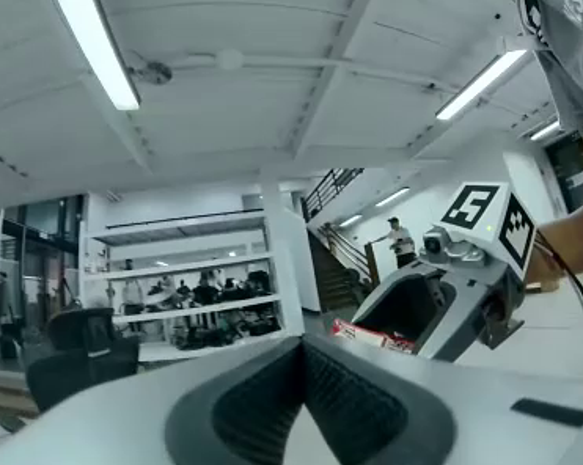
Q1. Has pixel (x=410, y=21) got more than 3.3 ft of space between it and the camera?
A1. yes

Q2. Has pixel (x=113, y=157) got more than 20 ft of space between it and the camera?
A2. no

Q3. Has pixel (x=412, y=139) got more than 20 ft of space between it and the camera?
A3. no

Q4. Has pixel (x=242, y=153) got more than 25 ft of space between it and the camera?
A4. no

